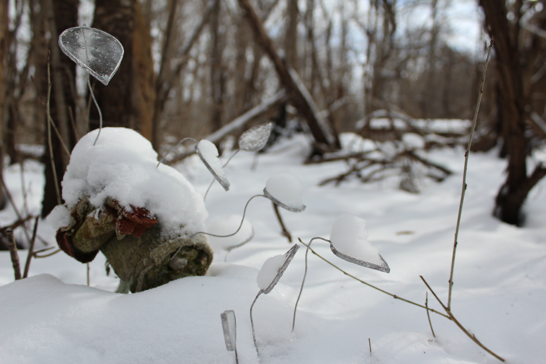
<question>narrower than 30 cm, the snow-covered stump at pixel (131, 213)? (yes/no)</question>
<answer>Yes</answer>
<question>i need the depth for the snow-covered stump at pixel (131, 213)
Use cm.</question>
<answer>Roughly 41 cm</answer>
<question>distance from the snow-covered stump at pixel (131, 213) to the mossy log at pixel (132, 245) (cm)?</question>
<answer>Roughly 6 cm</answer>
